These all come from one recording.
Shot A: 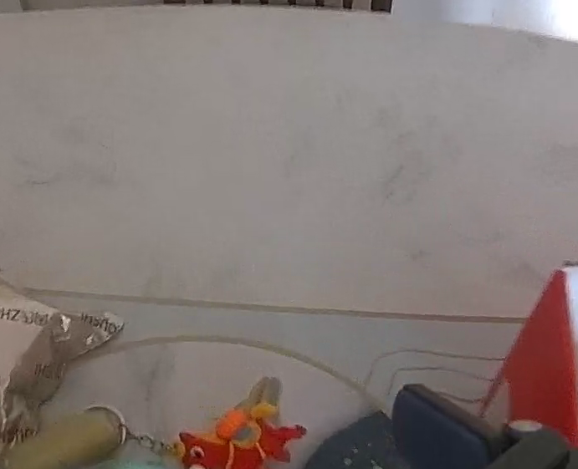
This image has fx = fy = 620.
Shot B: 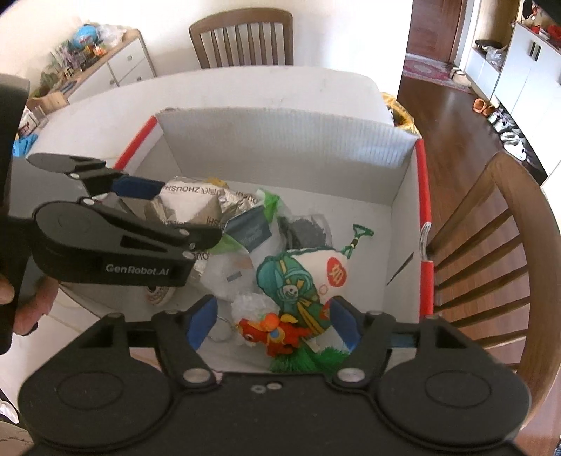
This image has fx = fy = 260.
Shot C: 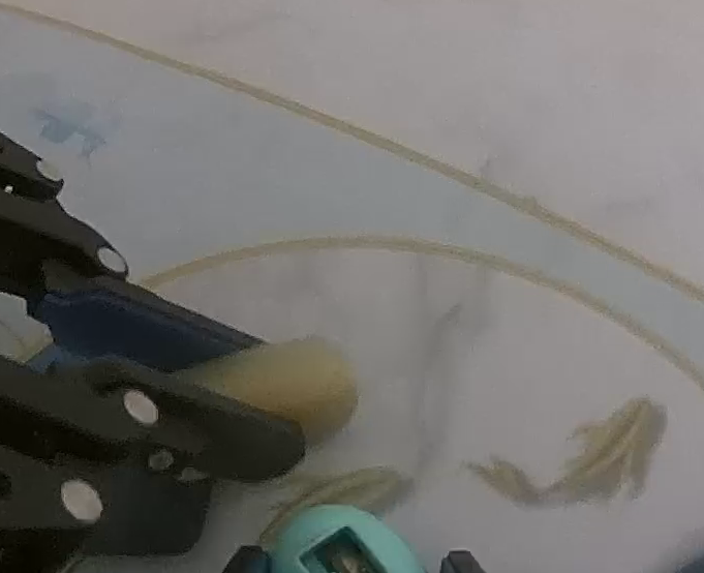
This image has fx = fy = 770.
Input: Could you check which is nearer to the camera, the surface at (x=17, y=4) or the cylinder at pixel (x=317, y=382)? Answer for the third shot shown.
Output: the cylinder at pixel (x=317, y=382)
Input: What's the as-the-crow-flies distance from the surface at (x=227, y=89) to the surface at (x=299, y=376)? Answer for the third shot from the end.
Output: about 22.8 centimetres
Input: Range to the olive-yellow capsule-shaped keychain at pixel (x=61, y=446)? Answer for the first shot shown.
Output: about 24.5 centimetres
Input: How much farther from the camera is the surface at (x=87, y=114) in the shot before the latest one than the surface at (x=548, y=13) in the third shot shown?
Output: 23.1 centimetres
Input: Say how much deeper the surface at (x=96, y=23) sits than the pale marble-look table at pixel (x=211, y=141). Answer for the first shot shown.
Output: about 9.9 centimetres
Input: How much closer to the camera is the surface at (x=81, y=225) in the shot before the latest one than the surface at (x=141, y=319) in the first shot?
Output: 22.0 centimetres
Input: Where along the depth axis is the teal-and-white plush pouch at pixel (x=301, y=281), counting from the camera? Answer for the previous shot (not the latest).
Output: about 17.1 centimetres
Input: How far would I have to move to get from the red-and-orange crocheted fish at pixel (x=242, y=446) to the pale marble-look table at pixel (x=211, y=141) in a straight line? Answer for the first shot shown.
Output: about 21.3 centimetres
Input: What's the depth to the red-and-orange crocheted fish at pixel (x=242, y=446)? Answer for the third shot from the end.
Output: about 25.8 centimetres
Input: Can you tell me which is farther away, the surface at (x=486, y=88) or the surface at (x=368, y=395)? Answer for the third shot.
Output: the surface at (x=486, y=88)
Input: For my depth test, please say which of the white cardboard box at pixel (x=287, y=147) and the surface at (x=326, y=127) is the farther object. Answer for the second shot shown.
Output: the white cardboard box at pixel (x=287, y=147)
